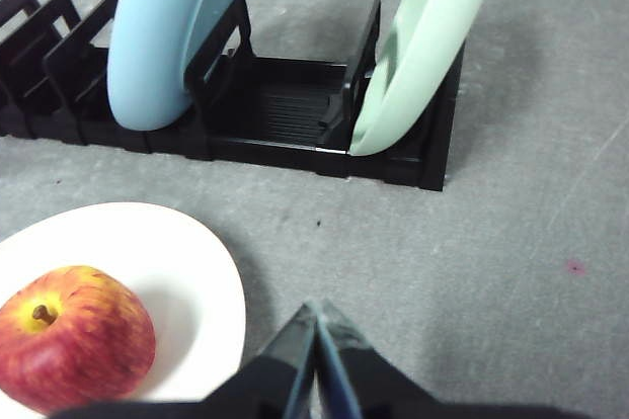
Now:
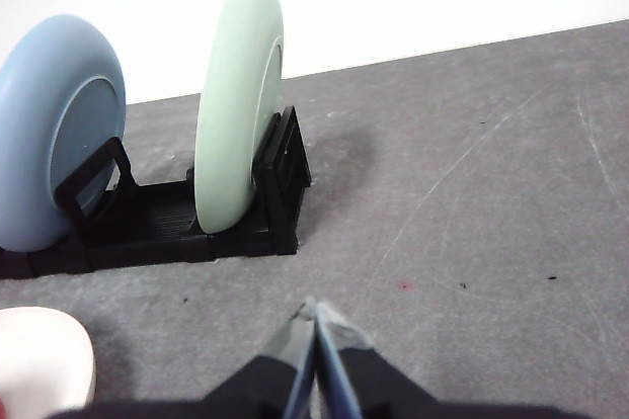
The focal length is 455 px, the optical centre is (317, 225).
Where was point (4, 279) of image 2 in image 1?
[115, 148]
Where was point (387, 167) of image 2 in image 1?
[557, 87]
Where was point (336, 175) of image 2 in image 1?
[491, 85]
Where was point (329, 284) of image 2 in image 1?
[484, 244]
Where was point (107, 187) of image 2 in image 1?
[223, 51]
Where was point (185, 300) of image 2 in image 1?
[319, 223]
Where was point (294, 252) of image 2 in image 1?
[439, 189]
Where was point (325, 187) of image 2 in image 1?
[477, 101]
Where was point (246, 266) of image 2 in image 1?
[384, 195]
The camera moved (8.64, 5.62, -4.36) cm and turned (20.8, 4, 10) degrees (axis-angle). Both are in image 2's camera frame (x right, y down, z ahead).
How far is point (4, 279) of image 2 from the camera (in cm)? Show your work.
Same point in image 1: (115, 148)
Lens distortion: small
Corrected for the turn = (115, 148) rotated by (-20.8, -4, -10) degrees = (75, 356)
Disparity in y = 356 - 279 = 77 px
Pixels from centre = 356 - 225 = 131 px
Depth = (focal length * move down - pixels from centre * move ahead) / disparity = (455 * 5.62 - 131 * (-4.36)) / 77 = (2557.1 - (-571.16)) / 77 = 3128.26 / 77 = 40.6 cm
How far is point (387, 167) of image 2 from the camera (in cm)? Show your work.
Same point in image 1: (557, 87)
Lens distortion: small
Corrected for the turn = (557, 87) rotated by (-20.8, -4, -10) degrees = (495, 224)
Disparity in x = 495 - 387 = 108 px
Pixels from centre = 495 - 317 = 178 px
Depth = (focal length * move right - pixels from centre * move ahead) / disparity = (455 * 8.64 - 178 * (-4.36)) / 108 = (3931.2 - (-776.08)) / 108 = 4707.28 / 108 = 43.6 cm
